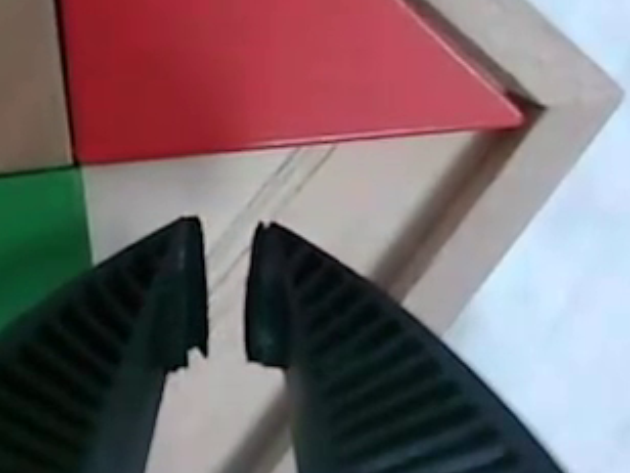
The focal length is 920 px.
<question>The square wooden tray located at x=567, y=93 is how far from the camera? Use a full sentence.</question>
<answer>The camera is separated from the square wooden tray located at x=567, y=93 by 0.145 m.</answer>
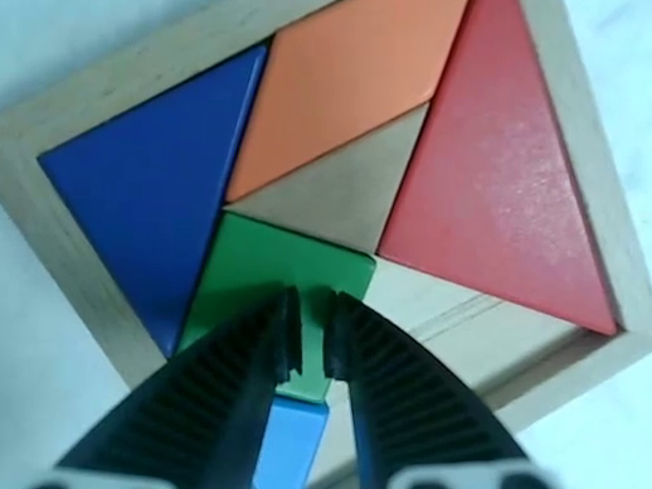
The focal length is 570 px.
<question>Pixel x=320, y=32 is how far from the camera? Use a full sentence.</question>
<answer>The camera is separated from pixel x=320, y=32 by 0.113 m.</answer>
